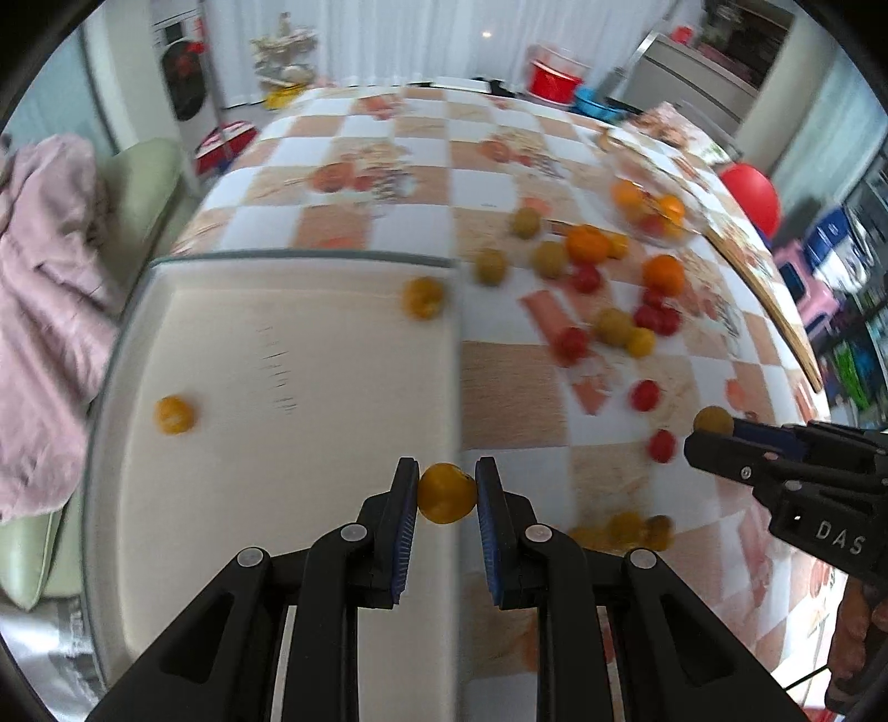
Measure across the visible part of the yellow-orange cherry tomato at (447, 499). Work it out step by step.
True size ~ 2.2 cm
Edge pixels: (447, 462), (447, 524)
Size in pixels = 524 - 462 = 62 px
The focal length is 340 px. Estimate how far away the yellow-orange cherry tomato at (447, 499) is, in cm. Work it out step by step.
Distance = focal length * true size / size in pixels = 340 * 2.2 / 62 = 12.1 cm
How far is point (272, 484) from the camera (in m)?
0.15
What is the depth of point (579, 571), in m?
0.06
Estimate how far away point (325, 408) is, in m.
0.17
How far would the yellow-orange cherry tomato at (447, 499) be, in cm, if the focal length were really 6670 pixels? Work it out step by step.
Distance = focal length * true size / size in pixels = 6670 * 2.2 / 62 = 236.7 cm
